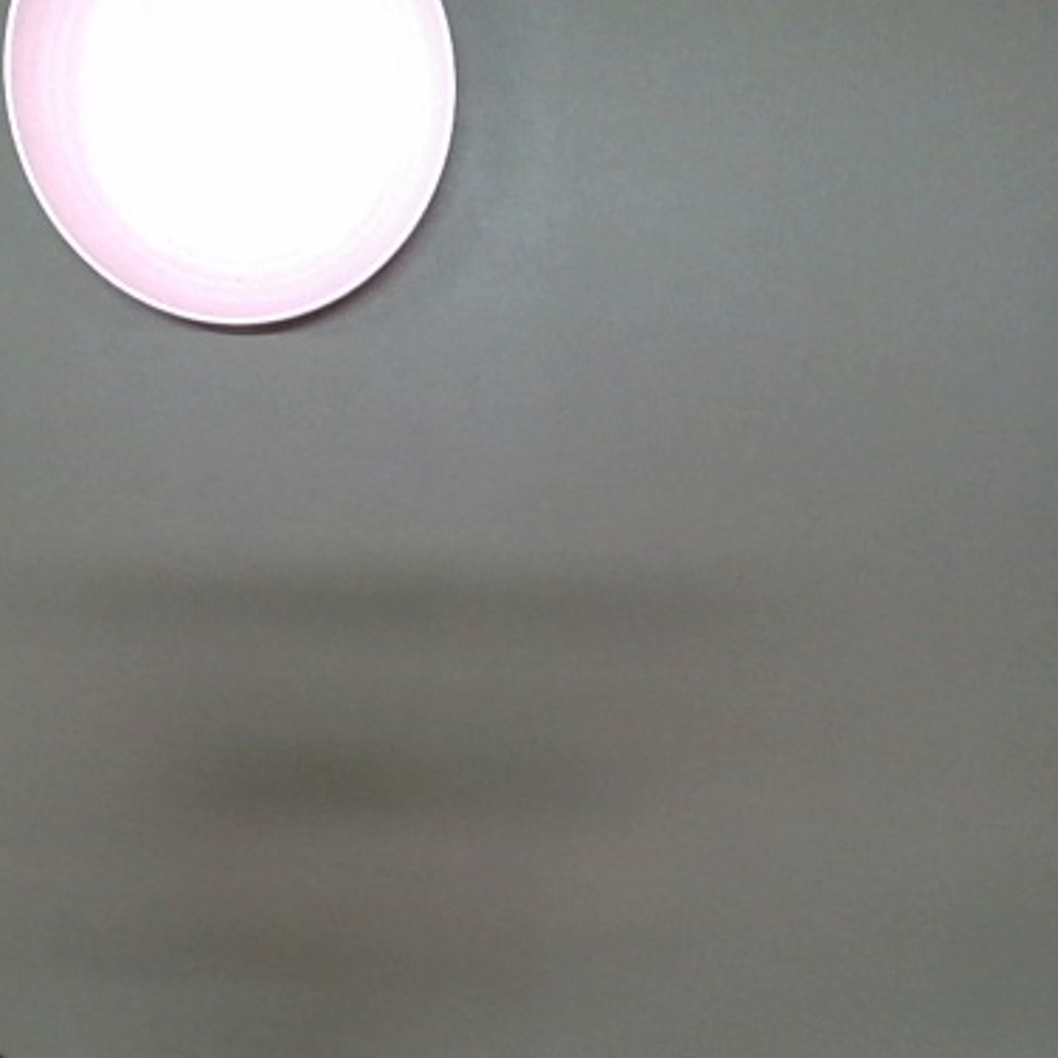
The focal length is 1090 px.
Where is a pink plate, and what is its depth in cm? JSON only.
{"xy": [234, 144], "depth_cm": 49.3}
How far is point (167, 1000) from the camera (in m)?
0.632
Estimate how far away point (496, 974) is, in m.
0.627
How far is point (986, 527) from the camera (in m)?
0.550
